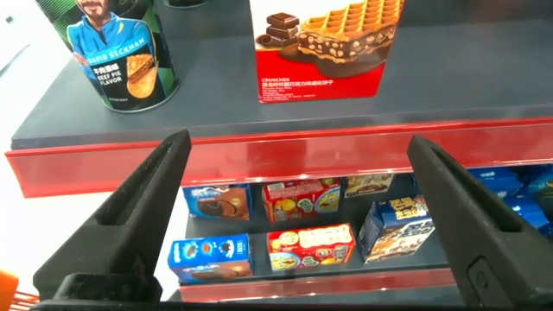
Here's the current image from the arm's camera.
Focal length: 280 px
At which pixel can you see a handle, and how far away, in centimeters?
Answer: I don't see any handle in this image.
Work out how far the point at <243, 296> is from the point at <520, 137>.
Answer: 49.5 centimeters.
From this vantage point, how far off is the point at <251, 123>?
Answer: 21.8 centimeters.
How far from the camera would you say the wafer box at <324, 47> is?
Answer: 19.5 centimeters.
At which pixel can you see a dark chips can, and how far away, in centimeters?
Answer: <121, 52>, 20.0 centimeters
